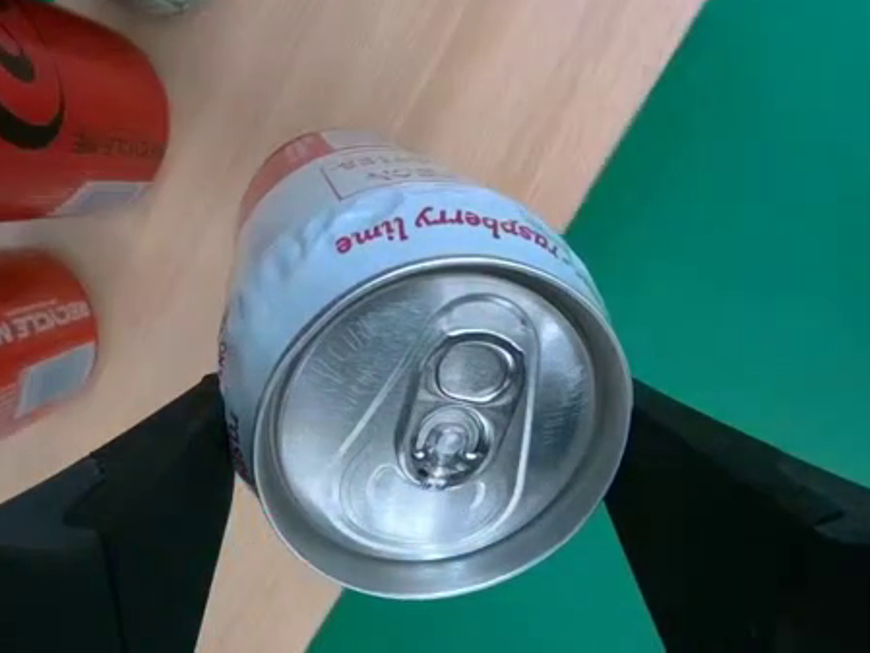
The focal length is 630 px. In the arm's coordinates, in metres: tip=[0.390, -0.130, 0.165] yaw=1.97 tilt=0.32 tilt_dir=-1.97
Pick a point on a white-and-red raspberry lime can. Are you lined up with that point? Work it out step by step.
White-and-red raspberry lime can: at (429, 411)
Going straight down, the gripper lands at: (428, 410)
Gap right in the image ≈ 0.003 m
Gap up in the image ≈ 0.006 m
Image right, in the arm's axes = (cos(yaw), sin(yaw)) = (cos(1.97), sin(1.97)) = (-0.389, 0.921)
Image up, in the arm's axes = (-sin(yaw), cos(yaw)) = (-0.921, -0.389)
Move = gap right × image right + gap up × image up = 0.003 × (-0.389, 0.921) + 0.006 × (-0.921, -0.389) = (-0.007, 0.000) m
New position = tip + move = (0.390, -0.130) + (-0.007, 0.000) = (0.383, -0.130) m
Distance to move = √((-0.007)² + 0.000²) = 0.007 m
Lined up (within 0.02 m)? 0.007 < 0.02, so yes
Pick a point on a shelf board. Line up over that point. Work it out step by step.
Shelf board: at (529, 72)
Going straight down, the gripper lands at: (428, 410)
Gap right in the image ≈ 0.017 m
Gap up in the image ≈ 0.081 m
Image right, in the arm's axes = (cos(yaw), sin(yaw)) = (cos(1.97), sin(1.97)) = (-0.389, 0.921)
Image up, in the arm's axes = (-sin(yaw), cos(yaw)) = (-0.921, -0.389)
Move = gap right × image right + gap up × image up = 0.017 × (-0.389, 0.921) + 0.081 × (-0.921, -0.389) = (-0.081, -0.016) m
New position = tip + move = (0.390, -0.130) + (-0.081, -0.016) = (0.309, -0.146) m
Distance to move = √((-0.081)² + (-0.016)²) = 0.083 m
Lined up before the move (within 0.02 m)? 0.083 ≥ 0.02, so no
